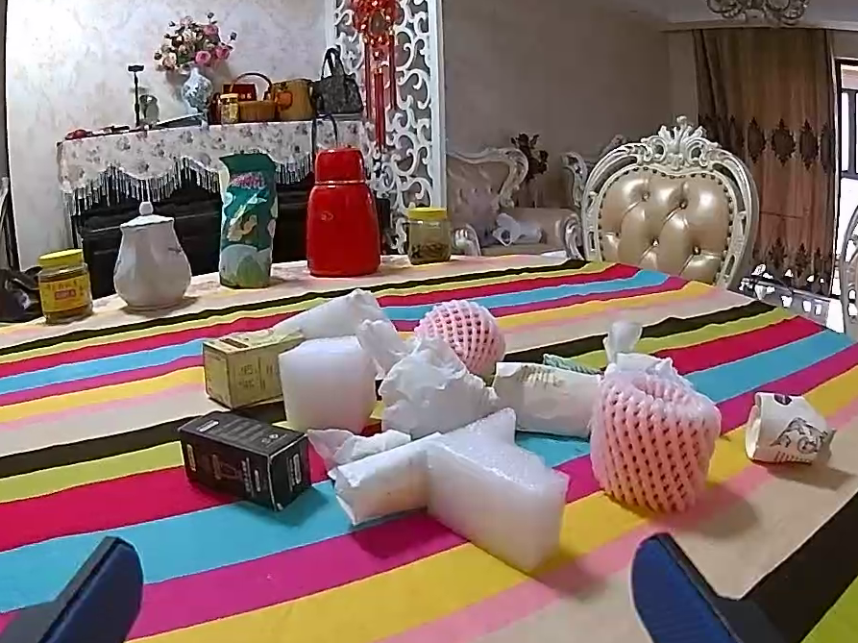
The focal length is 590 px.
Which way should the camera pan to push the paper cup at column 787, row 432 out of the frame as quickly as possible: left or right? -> Left
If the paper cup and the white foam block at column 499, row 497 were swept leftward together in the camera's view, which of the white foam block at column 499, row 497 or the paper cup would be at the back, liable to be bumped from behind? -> The paper cup
